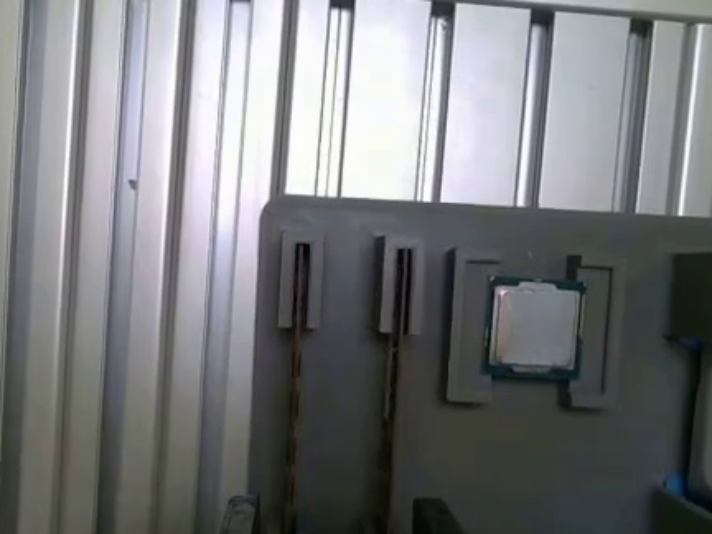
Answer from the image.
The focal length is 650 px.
Let me know the depth of the surface at (x=216, y=485).
About 0.251 metres
Where along the depth axis is the surface at (x=452, y=244), counting from the camera?
About 0.254 metres
i need the depth for the surface at (x=406, y=350)
About 0.252 metres
